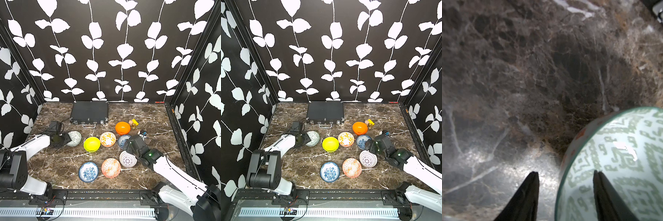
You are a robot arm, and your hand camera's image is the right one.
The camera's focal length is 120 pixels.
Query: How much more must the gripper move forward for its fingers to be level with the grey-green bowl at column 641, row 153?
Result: 3.1cm
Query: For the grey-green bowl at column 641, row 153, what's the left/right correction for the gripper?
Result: right by 7.8cm
